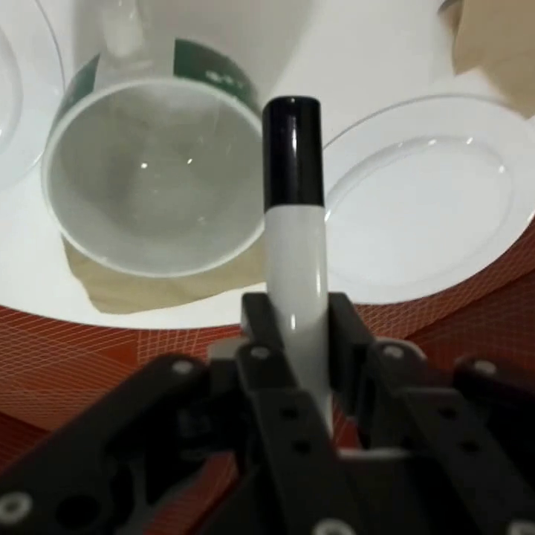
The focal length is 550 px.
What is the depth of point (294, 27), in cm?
30.5
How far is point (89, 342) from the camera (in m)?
0.89
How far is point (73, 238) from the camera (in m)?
0.28
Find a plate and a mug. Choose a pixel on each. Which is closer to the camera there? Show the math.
Plate: at (436, 173), depth ~ 37.8 cm
Mug: at (151, 160), depth ~ 33.6 cm
Comparison: 33.6 < 37.8
Answer: mug
